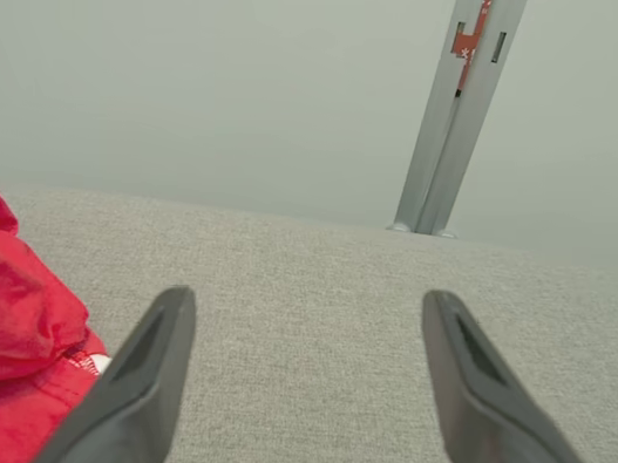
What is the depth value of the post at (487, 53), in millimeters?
709 millimeters
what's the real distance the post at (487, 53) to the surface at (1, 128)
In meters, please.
0.603 meters
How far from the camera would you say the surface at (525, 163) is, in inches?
30.5 inches
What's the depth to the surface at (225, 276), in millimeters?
353 millimeters
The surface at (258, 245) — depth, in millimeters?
400 millimeters
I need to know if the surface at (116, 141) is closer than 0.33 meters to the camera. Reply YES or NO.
NO
